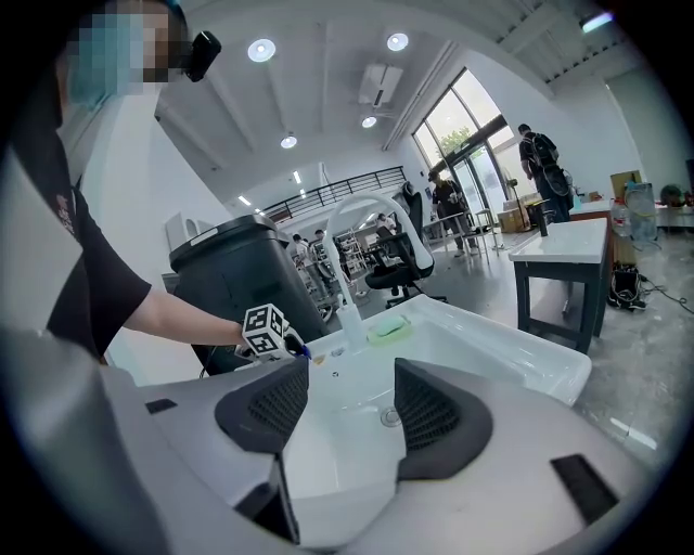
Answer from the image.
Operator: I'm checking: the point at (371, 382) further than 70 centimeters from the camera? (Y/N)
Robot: N.
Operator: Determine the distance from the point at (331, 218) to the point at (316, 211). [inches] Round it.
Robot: roughly 207 inches
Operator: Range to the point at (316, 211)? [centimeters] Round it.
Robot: 508 centimeters.
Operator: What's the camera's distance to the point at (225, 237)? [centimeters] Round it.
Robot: Close to 56 centimeters.
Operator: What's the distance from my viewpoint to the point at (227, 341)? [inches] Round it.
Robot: About 11 inches.
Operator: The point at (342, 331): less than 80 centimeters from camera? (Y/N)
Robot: Y.
